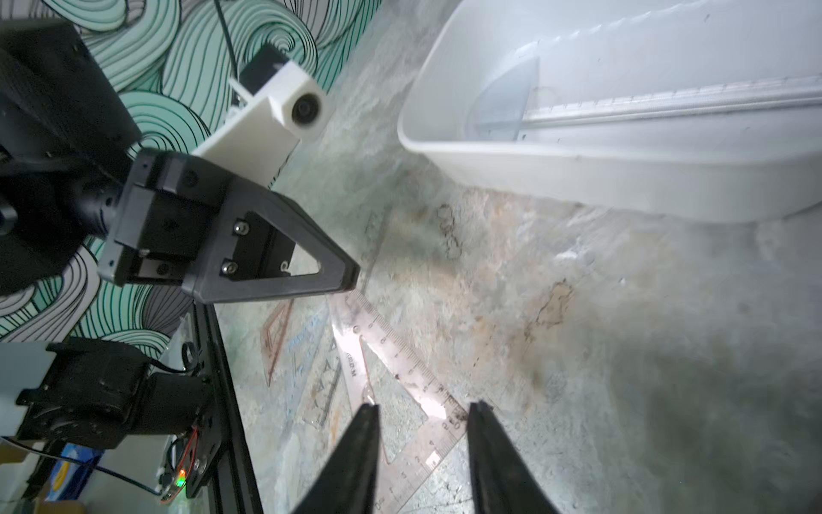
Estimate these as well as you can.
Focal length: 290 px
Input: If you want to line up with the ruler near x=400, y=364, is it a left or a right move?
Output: Left for the ruler near x=400, y=364.
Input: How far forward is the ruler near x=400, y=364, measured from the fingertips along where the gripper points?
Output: That'd be 93 millimeters.
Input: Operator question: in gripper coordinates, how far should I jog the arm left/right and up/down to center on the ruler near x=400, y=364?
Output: It's 14 millimeters left and 75 millimeters down.
